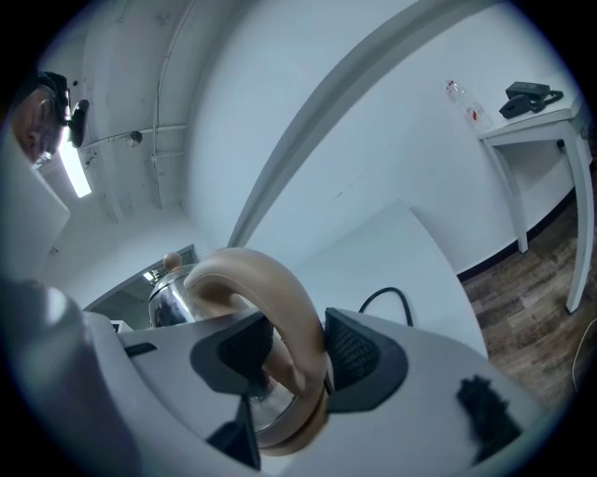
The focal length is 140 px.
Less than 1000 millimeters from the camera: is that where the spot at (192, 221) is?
No
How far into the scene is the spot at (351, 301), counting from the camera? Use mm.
About 257 millimeters
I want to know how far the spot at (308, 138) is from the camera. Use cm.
About 79.4 centimeters
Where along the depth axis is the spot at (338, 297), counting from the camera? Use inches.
About 12.1 inches
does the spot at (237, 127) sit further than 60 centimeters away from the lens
Yes
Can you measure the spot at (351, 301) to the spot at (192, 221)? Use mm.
About 2873 millimeters
